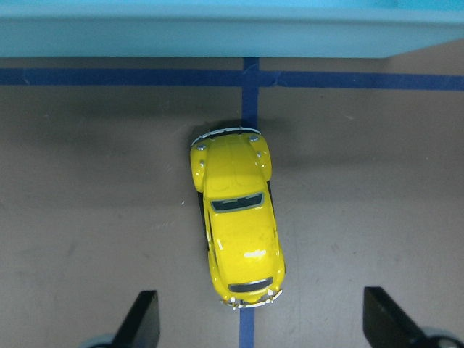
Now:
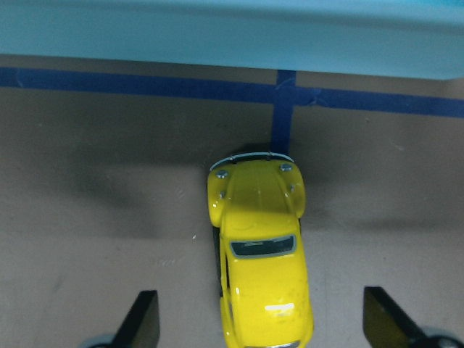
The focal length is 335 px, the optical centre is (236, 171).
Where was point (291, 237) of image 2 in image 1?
[260, 194]
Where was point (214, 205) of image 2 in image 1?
[197, 173]
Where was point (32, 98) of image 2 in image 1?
[38, 93]
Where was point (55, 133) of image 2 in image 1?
[59, 121]
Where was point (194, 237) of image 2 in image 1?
[183, 203]
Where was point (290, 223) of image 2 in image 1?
[258, 183]
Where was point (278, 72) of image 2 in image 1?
[243, 59]
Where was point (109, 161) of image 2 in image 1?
[107, 143]
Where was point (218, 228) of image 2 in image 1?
[201, 193]
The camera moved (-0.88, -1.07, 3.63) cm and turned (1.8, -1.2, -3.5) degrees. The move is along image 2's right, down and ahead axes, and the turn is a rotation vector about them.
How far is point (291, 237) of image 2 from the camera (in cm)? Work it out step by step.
Same point in image 1: (260, 194)
Lens distortion: small
Corrected for the turn = (260, 194) rotated by (-1.8, 1.2, 3.5) degrees = (265, 206)
Parallax in y = 206 - 237 = -31 px
Pixels from centre = 206 - 171 = 35 px
Depth = (focal length * move down - pixels from centre * move ahead) / parallax = (335 * (-1.07) - 35 * 3.63) / (-31) = (-358.45 - 127.05) / (-31) = -485.5 / (-31) = 15.7 cm
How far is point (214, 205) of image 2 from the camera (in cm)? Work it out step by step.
Same point in image 1: (197, 173)
Lens distortion: small
Corrected for the turn = (197, 173) rotated by (-1.8, 1.2, 3.5) degrees = (204, 181)
Parallax in y = 181 - 205 = -24 px
Pixels from centre = 181 - 171 = 10 px
Depth = (focal length * move down - pixels from centre * move ahead) / parallax = (335 * (-1.07) - 10 * 3.63) / (-24) = (-358.45 - 36.3) / (-24) = -394.75 / (-24) = 16.4 cm
